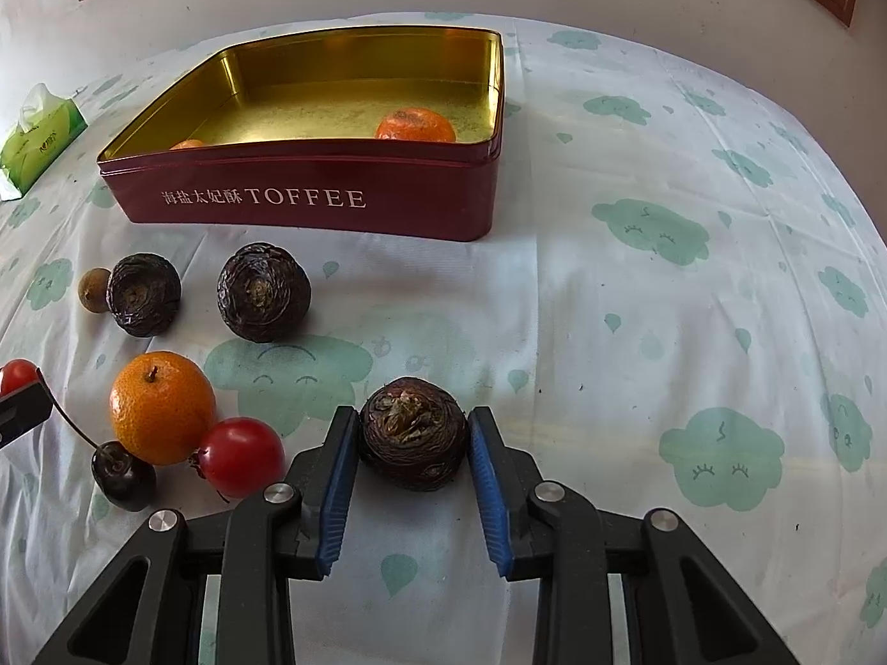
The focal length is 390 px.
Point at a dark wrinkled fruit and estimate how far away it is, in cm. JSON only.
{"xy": [415, 450], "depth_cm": 10.7}
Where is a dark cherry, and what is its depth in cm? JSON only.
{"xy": [124, 476], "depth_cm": 10.2}
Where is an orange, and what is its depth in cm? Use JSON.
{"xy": [415, 124], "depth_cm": 17.8}
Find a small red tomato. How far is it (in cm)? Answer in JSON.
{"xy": [240, 457], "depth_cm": 10.6}
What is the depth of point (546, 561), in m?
0.06
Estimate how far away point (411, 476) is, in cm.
10.9
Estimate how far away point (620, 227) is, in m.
0.18
